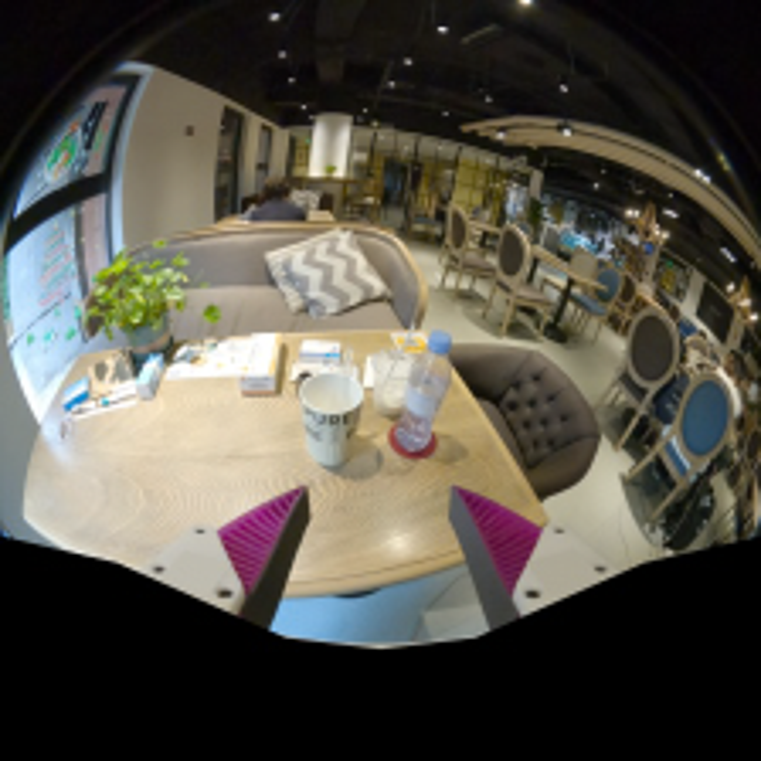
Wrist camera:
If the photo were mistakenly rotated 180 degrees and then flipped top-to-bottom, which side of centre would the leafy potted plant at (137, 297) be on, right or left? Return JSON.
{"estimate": "right"}
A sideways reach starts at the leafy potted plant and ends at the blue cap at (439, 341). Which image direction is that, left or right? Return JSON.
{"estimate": "right"}
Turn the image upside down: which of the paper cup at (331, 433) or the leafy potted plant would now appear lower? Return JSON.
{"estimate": "the leafy potted plant"}
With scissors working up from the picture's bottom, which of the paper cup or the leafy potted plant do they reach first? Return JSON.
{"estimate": "the paper cup"}
